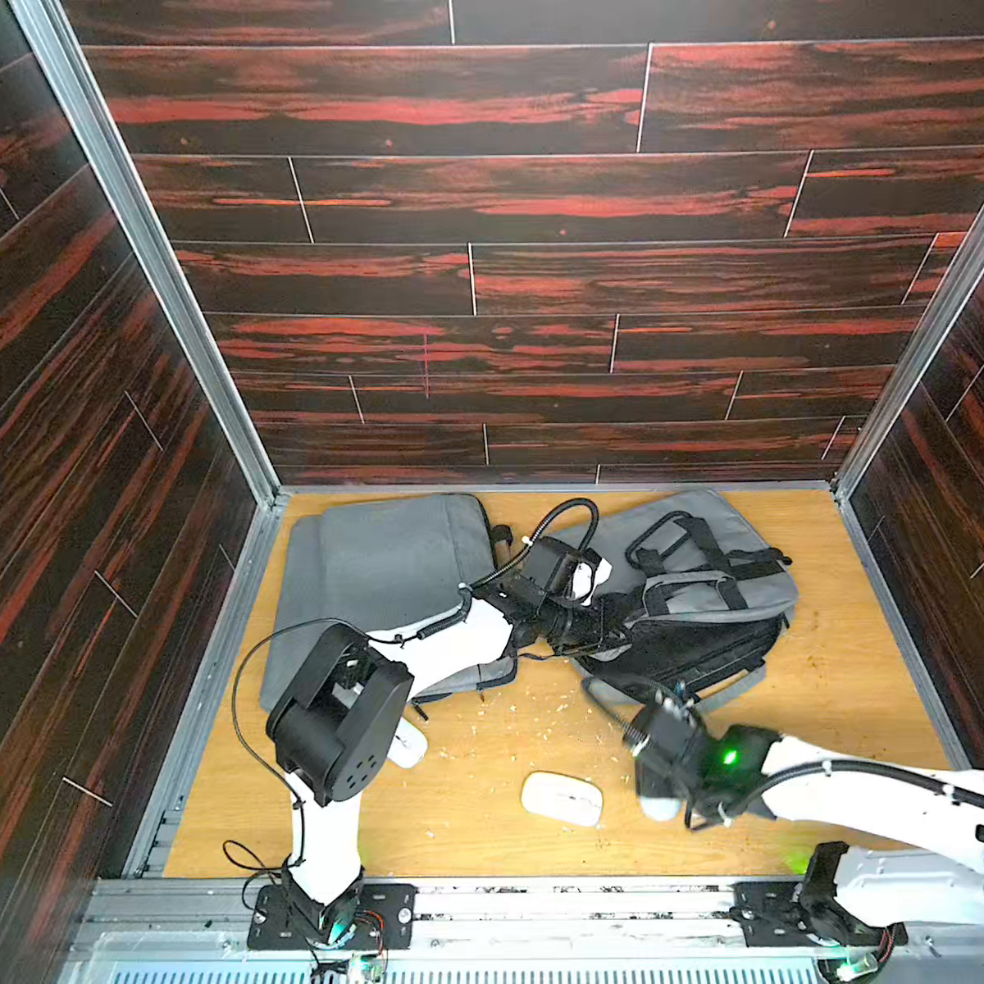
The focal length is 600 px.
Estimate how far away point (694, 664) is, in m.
0.956
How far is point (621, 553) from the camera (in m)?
1.051
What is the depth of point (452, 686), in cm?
89.6
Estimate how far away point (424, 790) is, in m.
0.846
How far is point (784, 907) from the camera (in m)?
0.749
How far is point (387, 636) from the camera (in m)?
0.551
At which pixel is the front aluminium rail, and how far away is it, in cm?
(692, 920), 76.3 cm
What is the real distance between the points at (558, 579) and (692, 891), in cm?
44.8
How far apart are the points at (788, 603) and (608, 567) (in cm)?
31.3
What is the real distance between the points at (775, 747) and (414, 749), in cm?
51.0
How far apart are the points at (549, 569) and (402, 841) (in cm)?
42.9
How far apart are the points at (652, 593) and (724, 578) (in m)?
0.135
